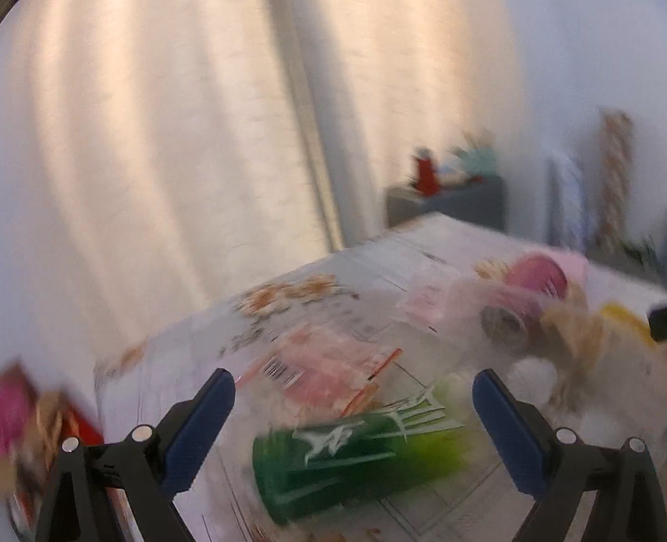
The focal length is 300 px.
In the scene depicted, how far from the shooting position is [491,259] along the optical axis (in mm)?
392

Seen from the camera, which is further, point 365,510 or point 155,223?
point 155,223

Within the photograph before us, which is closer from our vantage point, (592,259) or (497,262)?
(497,262)

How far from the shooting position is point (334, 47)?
81.1 centimetres

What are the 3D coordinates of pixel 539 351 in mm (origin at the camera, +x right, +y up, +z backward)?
(191, -72, -219)

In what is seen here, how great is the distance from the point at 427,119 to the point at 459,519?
1424mm

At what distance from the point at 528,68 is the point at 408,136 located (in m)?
0.690

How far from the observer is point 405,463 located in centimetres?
14.2

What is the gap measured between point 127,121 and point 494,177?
1.400 m

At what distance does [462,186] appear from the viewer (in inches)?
41.57

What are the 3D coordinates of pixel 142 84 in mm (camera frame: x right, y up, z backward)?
(-603, 594, -639)

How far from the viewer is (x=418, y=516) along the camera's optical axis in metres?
0.136

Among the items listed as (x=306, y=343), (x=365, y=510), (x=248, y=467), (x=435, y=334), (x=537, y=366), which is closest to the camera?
(x=365, y=510)

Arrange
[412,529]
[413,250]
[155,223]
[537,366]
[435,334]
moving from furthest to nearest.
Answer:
[155,223]
[413,250]
[435,334]
[537,366]
[412,529]

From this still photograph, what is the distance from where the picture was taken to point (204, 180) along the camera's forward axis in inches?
32.97

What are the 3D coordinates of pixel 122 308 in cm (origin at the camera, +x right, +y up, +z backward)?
(-72.9, -11.3, -82.1)

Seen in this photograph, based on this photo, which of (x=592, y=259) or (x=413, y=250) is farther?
(x=592, y=259)

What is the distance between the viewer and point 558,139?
1.063 meters

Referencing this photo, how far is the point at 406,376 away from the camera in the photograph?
0.251 meters

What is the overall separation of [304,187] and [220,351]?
781 mm

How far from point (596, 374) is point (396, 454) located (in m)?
0.207

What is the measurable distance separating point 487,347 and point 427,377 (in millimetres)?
70

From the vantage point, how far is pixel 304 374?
0.284 m
